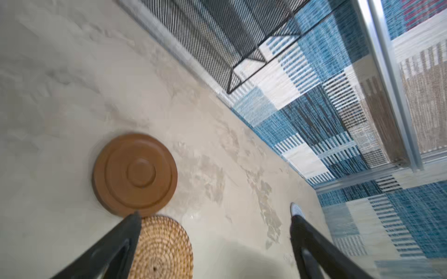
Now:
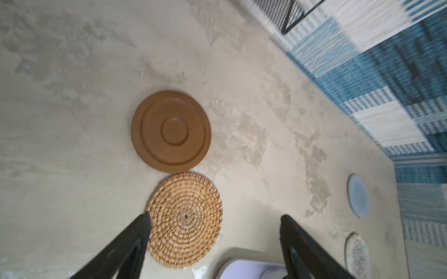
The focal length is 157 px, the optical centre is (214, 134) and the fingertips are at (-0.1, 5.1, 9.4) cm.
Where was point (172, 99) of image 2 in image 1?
[138, 141]
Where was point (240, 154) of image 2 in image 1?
[204, 193]
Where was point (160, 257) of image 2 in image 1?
out of view
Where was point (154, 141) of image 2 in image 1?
[119, 184]
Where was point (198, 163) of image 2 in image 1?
[165, 204]
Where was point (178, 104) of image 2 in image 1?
[145, 146]
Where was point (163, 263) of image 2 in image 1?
out of view
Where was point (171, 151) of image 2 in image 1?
[138, 193]
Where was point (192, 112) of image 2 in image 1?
[159, 153]
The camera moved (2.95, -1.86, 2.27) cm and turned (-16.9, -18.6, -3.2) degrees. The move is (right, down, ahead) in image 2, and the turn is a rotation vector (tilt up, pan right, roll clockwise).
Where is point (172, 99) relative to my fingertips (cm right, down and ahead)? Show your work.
Match in image 1: (138, 141)
Lens distortion: small
Without the rotation = (138, 141) rotated by (16.9, 18.6, 3.2) degrees = (194, 92)
Shift in x = 194 - 172 = 22 px
Pixels from centre = 194 - 214 = -20 px
Depth = (focal length * move right - pixels from centre * move ahead) / shift = (157 * 2.95 - (-20) * 2.27) / 22 = (463.15 - (-45.4)) / 22 = 508.55 / 22 = 23.1 cm
Right of the camera ~ -6.3 cm
Down from the camera ~ -4.9 cm
Offset = (right, down, depth) - fingertips = (-6.3, -4.9, 23.1) - (-0.1, 5.1, 9.4) = (-6.2, -10.0, 13.7) cm
Between the fingers? no
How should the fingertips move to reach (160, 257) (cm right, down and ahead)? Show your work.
Match in image 1: out of view, so can't triangulate
Depth ~ 18.5 cm
Right of the camera ~ -6.4 cm
Down from the camera ~ 13.7 cm
Offset = (right, down, depth) - fingertips = (-6.4, 13.7, 18.5) - (-0.1, 5.1, 9.4) = (-6.3, 8.6, 9.1) cm
Between the fingers? no
